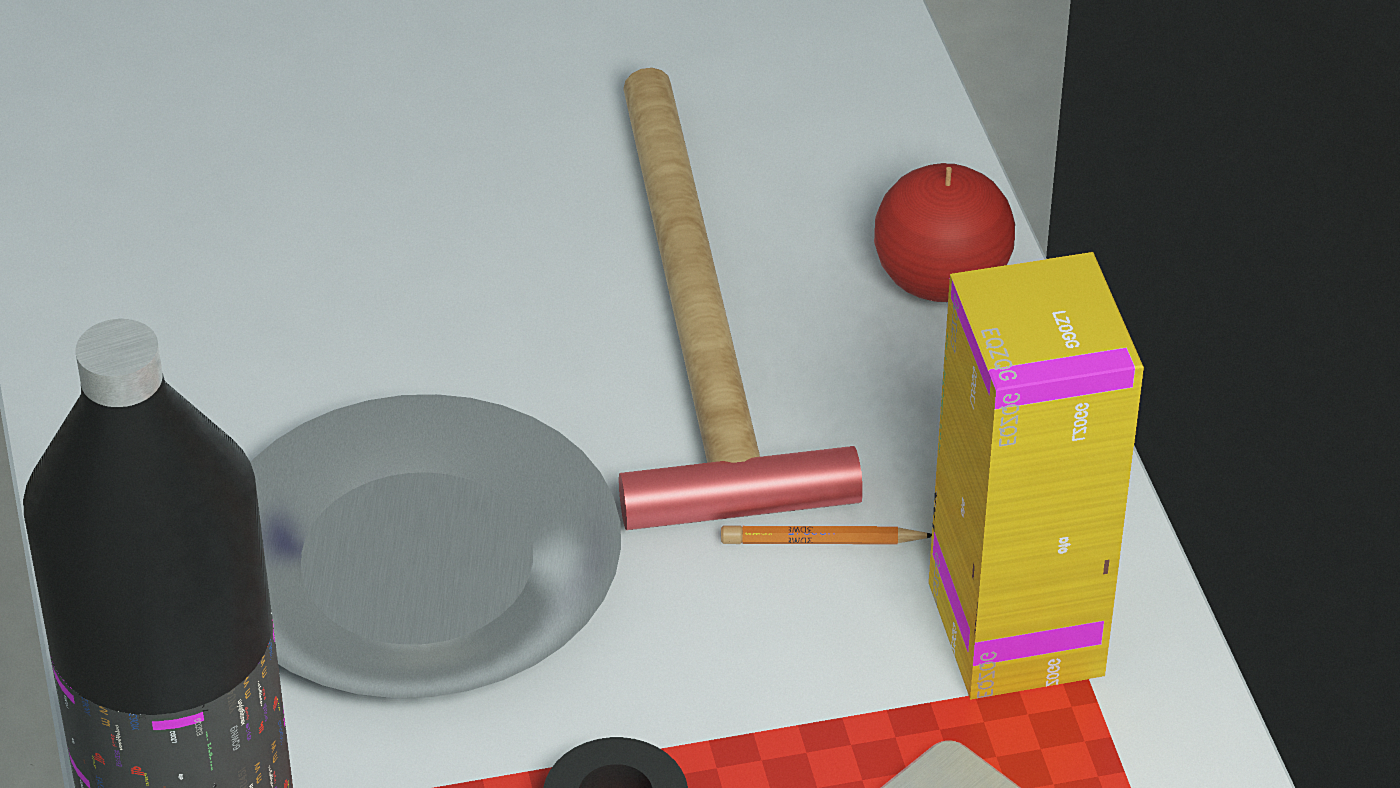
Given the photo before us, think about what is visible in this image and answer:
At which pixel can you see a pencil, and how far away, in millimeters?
[819, 534], 1685 millimeters

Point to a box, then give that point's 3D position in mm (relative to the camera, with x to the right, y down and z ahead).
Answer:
(1032, 472), at (138, 33, 1525)

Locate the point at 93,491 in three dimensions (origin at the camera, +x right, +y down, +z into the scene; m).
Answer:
(-0.224, 0.036, 1.353)

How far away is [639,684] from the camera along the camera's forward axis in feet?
5.35

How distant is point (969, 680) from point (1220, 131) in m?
0.60

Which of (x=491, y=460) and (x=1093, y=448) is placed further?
(x=491, y=460)

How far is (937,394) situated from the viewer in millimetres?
1759

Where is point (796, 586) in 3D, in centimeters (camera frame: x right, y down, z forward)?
(4.4, 8.8, 167.2)

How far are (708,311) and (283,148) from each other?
10.38 inches

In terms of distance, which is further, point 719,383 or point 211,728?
point 719,383

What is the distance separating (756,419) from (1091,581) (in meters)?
0.23

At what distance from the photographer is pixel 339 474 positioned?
1.71m

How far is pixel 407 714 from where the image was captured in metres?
1.62

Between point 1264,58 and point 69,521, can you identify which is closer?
point 69,521

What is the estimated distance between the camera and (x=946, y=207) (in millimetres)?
1761

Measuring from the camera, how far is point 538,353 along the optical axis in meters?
1.78

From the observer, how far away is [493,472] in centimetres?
171.2

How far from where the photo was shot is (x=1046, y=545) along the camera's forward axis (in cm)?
156.0

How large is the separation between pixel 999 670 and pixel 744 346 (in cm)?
24.8
